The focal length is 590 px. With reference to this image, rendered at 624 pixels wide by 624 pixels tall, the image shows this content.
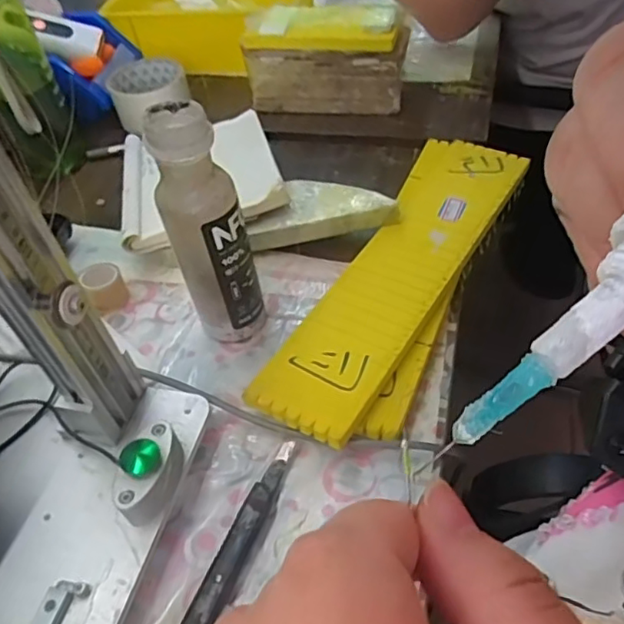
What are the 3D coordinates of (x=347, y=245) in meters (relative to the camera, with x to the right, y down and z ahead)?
(0.033, -0.057, 0.524)

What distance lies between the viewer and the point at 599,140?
118 millimetres

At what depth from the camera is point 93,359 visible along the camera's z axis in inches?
14.34

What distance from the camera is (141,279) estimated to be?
534mm

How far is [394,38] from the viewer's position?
584 millimetres

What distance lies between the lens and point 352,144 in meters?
0.72

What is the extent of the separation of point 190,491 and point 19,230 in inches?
7.57

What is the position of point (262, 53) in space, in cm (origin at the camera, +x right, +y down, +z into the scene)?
(-4.9, -26.4, 63.2)

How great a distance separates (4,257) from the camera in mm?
293

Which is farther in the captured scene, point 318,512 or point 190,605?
point 318,512

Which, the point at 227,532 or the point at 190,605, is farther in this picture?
the point at 227,532

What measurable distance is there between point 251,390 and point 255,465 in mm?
50

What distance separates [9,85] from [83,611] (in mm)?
452

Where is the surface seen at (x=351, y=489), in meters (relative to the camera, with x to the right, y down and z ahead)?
(0.026, 0.116, 0.381)

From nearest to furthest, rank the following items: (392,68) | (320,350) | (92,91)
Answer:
(320,350)
(392,68)
(92,91)

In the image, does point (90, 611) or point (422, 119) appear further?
point (422, 119)

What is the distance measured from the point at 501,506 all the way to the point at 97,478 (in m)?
0.30

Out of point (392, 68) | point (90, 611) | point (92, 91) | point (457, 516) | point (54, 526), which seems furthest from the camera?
point (92, 91)

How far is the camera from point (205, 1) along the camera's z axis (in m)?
0.77

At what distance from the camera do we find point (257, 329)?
477 mm

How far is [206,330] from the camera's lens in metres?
0.48

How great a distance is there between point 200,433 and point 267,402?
5.0cm

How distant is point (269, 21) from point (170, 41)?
0.524 ft
